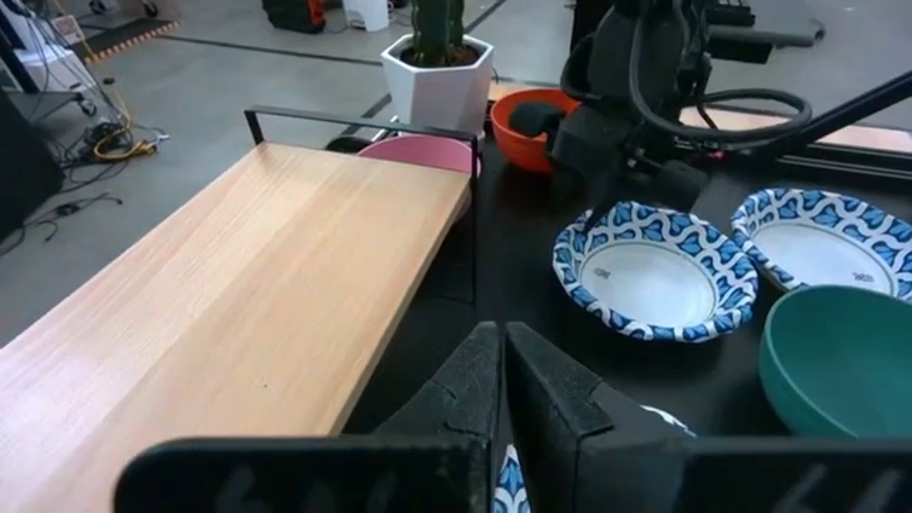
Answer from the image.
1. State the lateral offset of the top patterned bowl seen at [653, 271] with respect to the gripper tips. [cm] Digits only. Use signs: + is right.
19.3
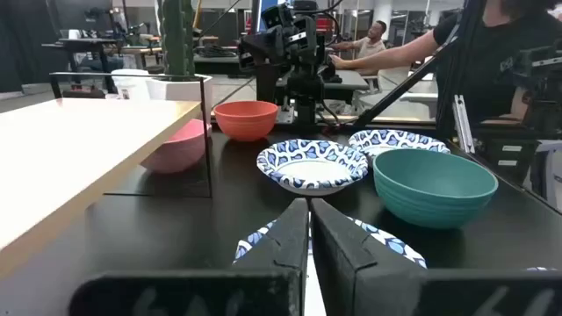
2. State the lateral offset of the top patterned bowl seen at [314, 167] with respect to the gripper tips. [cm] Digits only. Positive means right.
4.7
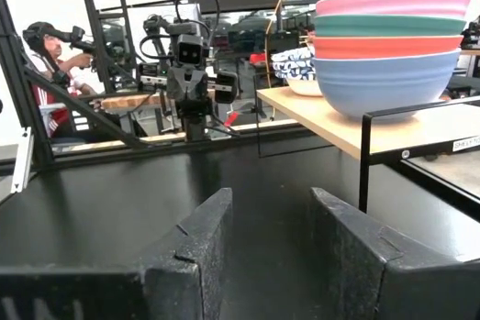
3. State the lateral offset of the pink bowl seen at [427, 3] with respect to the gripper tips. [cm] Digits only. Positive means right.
13.7
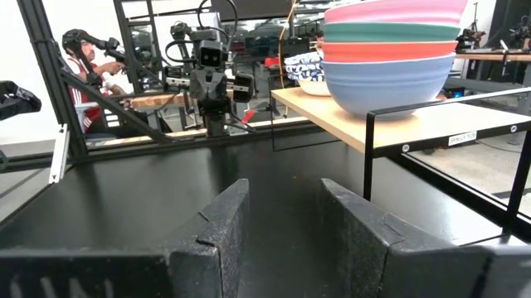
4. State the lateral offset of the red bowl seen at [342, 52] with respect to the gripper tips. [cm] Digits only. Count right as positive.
7.1
